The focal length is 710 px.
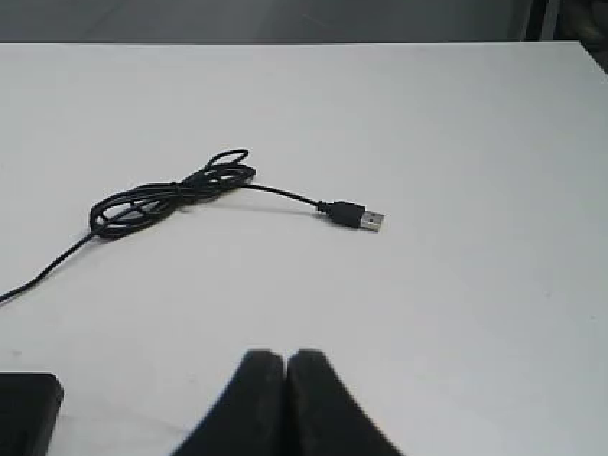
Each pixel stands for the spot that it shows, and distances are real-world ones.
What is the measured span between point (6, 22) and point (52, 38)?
65 mm

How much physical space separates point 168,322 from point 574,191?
0.26 metres

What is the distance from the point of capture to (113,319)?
344 mm

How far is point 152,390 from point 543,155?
29.9 centimetres

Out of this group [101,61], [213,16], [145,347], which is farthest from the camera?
[213,16]

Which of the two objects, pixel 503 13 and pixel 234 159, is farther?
pixel 503 13

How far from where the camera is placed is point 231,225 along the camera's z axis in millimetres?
406

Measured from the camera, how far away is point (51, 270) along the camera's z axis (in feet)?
1.22

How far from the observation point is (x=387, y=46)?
60.8 centimetres

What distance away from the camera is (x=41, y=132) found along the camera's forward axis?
1.597 ft

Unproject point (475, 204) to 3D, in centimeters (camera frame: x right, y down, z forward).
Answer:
(10.1, -1.4, 42.7)

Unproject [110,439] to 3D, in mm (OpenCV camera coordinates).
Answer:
(-80, 87, 290)

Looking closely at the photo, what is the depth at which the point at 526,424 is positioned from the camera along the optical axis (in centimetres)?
30.1

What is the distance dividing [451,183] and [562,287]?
0.10 meters

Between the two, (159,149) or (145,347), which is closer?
(145,347)

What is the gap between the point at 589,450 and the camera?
0.29m

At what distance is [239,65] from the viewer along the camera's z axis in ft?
1.89

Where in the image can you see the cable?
[161,195]
